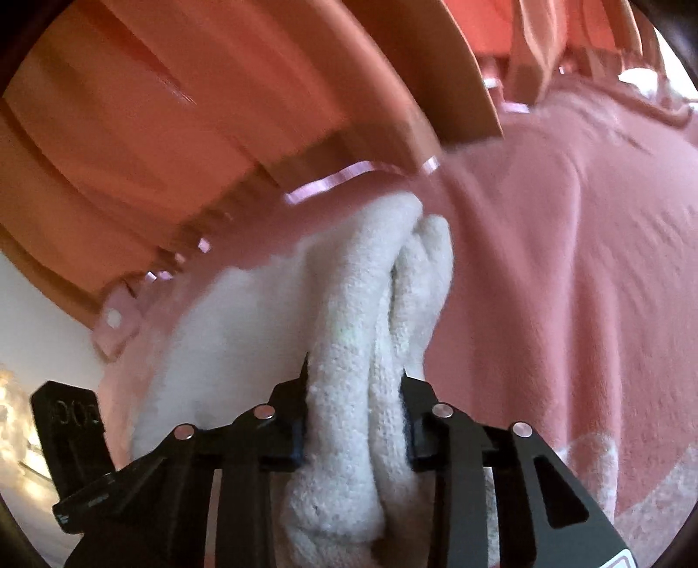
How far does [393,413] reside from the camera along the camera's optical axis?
0.076 meters

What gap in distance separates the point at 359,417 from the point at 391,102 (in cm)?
26.2

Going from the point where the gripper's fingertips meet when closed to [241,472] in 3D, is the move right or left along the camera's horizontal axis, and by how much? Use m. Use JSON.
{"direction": "left", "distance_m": 0.028}

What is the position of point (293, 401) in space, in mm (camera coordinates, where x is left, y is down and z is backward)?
(19, 36, -82)

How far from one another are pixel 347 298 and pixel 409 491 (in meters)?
0.069

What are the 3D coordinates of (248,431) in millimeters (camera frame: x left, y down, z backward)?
(30, 41, -68)

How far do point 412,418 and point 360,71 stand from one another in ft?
0.858

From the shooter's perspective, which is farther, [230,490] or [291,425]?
[291,425]

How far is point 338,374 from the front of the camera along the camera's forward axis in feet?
0.265

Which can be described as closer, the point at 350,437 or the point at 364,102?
the point at 350,437

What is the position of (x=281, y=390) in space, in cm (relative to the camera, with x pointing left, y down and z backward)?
(2.5, 3.4, -8.8)

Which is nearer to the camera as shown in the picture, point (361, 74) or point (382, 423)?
point (382, 423)

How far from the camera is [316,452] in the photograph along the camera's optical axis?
66 mm

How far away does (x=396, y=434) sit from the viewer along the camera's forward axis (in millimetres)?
71

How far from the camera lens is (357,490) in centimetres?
6.0

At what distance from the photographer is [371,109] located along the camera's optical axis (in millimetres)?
220

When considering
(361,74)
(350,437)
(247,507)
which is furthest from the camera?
(361,74)

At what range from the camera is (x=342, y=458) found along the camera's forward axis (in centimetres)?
6.4

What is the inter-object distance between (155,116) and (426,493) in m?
0.381

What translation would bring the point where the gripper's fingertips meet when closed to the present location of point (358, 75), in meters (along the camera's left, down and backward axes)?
(-0.005, -0.234, -0.057)

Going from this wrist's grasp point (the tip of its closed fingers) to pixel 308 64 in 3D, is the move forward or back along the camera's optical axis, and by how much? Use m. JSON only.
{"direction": "forward", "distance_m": 0.050}

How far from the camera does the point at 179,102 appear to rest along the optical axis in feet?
0.631

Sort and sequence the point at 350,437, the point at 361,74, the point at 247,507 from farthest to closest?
the point at 361,74 > the point at 350,437 > the point at 247,507

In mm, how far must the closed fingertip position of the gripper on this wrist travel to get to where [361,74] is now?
241

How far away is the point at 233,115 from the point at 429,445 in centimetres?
32.5

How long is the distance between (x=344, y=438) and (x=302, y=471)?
0.052 feet

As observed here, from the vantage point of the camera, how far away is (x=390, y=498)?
0.061 metres
